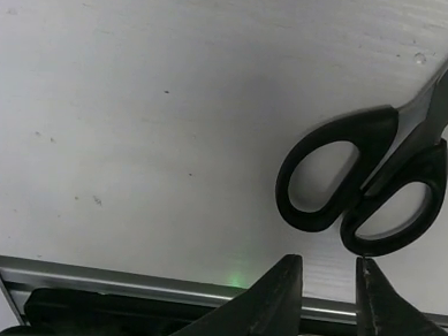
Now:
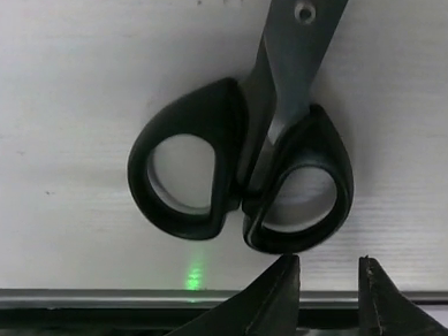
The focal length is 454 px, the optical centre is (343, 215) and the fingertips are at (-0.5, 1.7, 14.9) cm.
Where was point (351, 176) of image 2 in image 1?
[443, 198]
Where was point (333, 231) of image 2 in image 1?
[408, 244]
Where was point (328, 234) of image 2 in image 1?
[403, 246]
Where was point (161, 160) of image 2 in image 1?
[312, 161]
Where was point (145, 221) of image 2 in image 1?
[271, 209]
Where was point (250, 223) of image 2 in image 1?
[350, 225]
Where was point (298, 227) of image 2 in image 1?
[379, 236]
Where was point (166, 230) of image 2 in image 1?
[286, 219]
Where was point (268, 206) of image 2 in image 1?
[375, 211]
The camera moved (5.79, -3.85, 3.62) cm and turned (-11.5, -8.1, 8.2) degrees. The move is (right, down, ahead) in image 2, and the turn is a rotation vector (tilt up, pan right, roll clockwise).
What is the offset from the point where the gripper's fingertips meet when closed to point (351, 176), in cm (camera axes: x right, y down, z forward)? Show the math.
Match in image 1: (443, 198)
Lens distortion: small
Corrected for the turn = (443, 198) rotated by (11.5, 8.1, -8.2) degrees = (507, 82)
Parallax in x = 507 − 351 = 156 px
Pixels from centre = 507 − 343 = 164 px
Depth = (focal length × move right − pixels from centre × move ahead) / parallax = (454 × 5.79 − 164 × 3.62) / 156 = (2628.66 − 593.68) / 156 = 2034.98 / 156 = 13.0 cm
Right of the camera = (x − centre x) × depth / focal length = (351 − 343) × 13.0 / 454 = 0.2 cm
Down from the camera = (y − centre y) × depth / focal length = (176 − 215) × 13.0 / 454 = -1.1 cm
From the fingertips = (right, down, depth) − fingertips = (0.2, -1.1, 13.0) − (-0.5, 1.7, 14.9) = (0.7, -2.8, -1.9) cm
Between the fingers? no
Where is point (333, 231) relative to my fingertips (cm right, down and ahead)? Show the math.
Match in image 1: (408, 244)
Lens distortion: small
Corrected for the turn = (408, 244) rotated by (11.5, 8.1, -8.2) degrees = (473, 137)
Parallax in x = 473 − 333 = 140 px
Pixels from centre = 473 − 343 = 130 px
Depth = (focal length × move right − pixels from centre × move ahead) / parallax = (454 × 5.79 − 130 × 3.62) / 140 = (2628.66 − 470.6) / 140 = 2158.06 / 140 = 15.4 cm
Right of the camera = (x − centre x) × depth / focal length = (333 − 343) × 15.4 / 454 = -0.3 cm
Down from the camera = (y − centre y) × depth / focal length = (231 − 215) × 15.4 / 454 = 0.5 cm
From the fingertips = (right, down, depth) − fingertips = (-0.3, 0.5, 15.4) − (-0.5, 1.7, 14.9) = (0.2, -1.2, 0.5) cm
Between the fingers? maybe
